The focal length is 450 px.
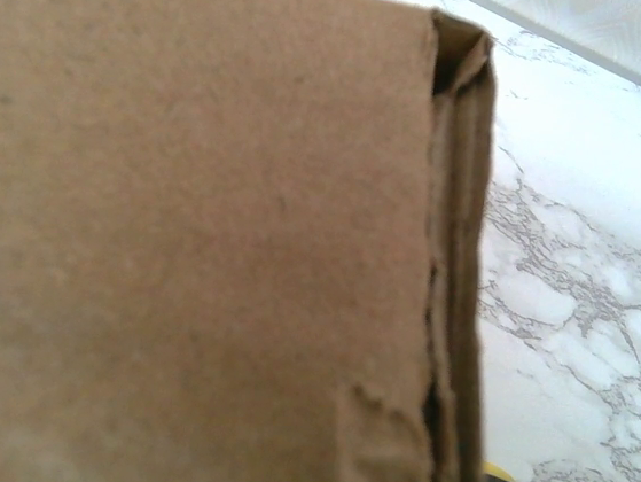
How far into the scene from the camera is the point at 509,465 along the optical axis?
17.7cm

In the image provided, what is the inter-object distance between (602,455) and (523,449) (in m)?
0.036

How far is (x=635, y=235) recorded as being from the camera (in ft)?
0.792

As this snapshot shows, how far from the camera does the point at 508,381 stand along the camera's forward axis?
193mm

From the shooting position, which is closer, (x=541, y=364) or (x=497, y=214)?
(x=541, y=364)

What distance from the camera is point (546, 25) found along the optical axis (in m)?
0.325

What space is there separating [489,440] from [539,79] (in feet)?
0.722

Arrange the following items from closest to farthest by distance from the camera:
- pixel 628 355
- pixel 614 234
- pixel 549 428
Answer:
1. pixel 549 428
2. pixel 628 355
3. pixel 614 234

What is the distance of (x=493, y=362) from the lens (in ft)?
0.642

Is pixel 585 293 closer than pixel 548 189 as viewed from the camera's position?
Yes

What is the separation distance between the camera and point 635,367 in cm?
20.7

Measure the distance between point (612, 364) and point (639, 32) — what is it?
241 mm

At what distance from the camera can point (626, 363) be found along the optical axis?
0.207m

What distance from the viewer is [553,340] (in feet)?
0.674

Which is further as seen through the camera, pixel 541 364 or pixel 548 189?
pixel 548 189

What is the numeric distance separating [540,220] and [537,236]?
0.034 ft

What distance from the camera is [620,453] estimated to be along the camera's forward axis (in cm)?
18.7

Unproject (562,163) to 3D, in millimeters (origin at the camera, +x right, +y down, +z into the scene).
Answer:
(137, -44, 255)

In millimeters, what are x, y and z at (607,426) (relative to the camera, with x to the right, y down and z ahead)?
(124, 80, 192)

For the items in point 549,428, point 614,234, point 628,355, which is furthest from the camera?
point 614,234

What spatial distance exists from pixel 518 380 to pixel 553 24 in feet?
0.871

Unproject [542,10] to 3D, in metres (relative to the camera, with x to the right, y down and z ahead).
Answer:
(0.159, -0.164, 0.325)
